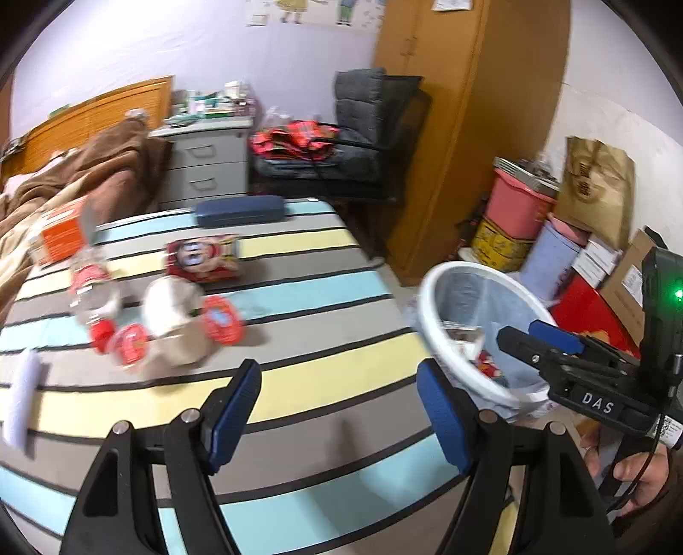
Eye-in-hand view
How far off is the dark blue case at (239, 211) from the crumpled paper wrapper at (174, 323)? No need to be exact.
It comes to 22 cm.

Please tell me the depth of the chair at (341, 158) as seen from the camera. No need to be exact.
The camera is 78 cm from the chair at (341, 158).

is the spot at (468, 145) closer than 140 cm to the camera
yes

